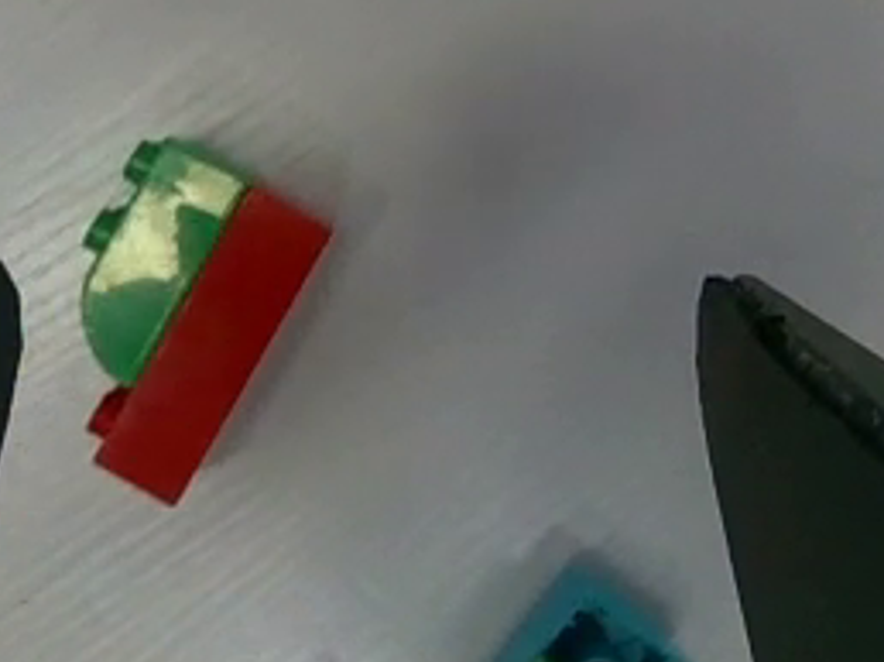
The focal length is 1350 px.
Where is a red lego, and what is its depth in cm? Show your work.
Position in the image: (155, 427)
Endpoints: (123, 479), (289, 202)
Apparent size = √((289 − 123)² + (479 − 202)²) = 323 px
Actual size ≈ 6.4 cm
Depth = focal length × actual size ÷ apparent size = 1350 × 6.4 ÷ 323 = 26.7 cm
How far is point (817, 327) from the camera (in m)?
0.125
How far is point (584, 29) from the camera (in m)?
0.301
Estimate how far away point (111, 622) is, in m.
0.295
